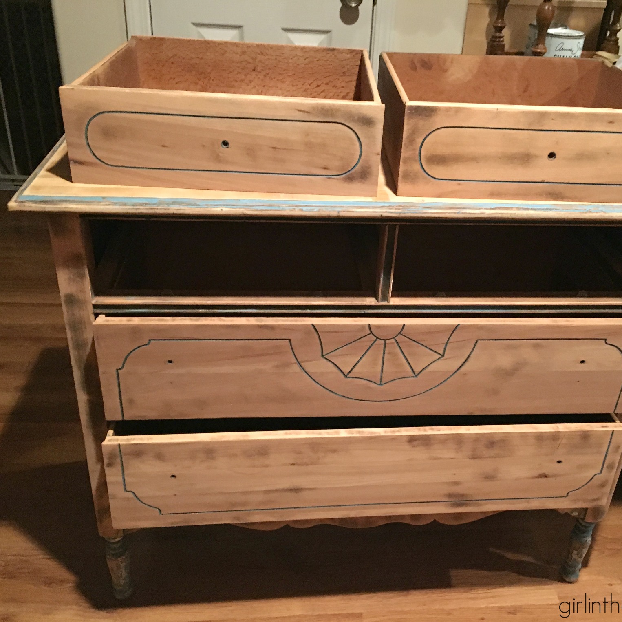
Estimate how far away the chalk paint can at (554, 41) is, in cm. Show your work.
Edge pixels: (527, 37), (583, 46)
True size ≈ 11.6 cm
Size in the image = √((583 - 527)² + (46 - 37)²) = 57 px
Focal length ≈ 680 px
Depth = focal length · true size / size in the image = 680 · 11.6 / 57 = 138.4 cm
